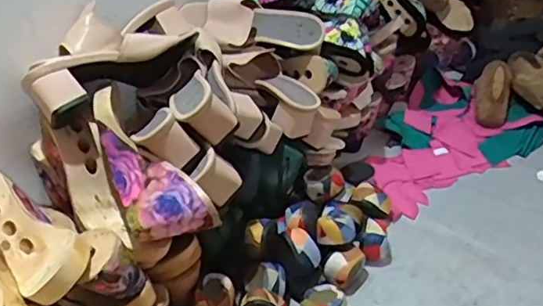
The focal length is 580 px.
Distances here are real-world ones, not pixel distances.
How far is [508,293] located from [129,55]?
57.6cm

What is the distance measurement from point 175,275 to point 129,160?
0.508 feet

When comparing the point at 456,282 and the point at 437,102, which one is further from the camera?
the point at 437,102

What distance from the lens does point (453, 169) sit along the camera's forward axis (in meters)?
0.98

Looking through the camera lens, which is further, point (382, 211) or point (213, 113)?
point (382, 211)

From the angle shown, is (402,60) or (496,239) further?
(402,60)

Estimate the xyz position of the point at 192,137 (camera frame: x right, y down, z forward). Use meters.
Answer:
(-0.094, -0.019, 0.685)

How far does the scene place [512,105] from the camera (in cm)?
109.0

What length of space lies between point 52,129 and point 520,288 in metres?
0.63

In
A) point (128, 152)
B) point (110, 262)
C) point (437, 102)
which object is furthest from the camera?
point (437, 102)

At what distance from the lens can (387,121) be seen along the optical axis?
108.3 centimetres

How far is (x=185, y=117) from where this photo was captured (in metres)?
0.67

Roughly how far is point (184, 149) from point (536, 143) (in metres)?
0.67

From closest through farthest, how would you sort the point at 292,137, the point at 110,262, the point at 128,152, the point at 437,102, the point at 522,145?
the point at 110,262
the point at 128,152
the point at 292,137
the point at 522,145
the point at 437,102

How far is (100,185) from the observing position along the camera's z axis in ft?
2.30

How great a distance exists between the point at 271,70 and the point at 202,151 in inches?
10.38

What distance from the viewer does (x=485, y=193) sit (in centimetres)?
94.1

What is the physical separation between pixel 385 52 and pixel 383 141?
0.552ft

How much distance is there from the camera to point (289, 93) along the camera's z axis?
2.716 feet

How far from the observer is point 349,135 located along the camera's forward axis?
97.8 cm

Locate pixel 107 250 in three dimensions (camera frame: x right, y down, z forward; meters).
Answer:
(-0.168, 0.100, 0.591)

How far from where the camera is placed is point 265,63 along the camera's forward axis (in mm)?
897

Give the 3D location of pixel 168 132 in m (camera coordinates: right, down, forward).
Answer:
(-0.118, -0.023, 0.660)
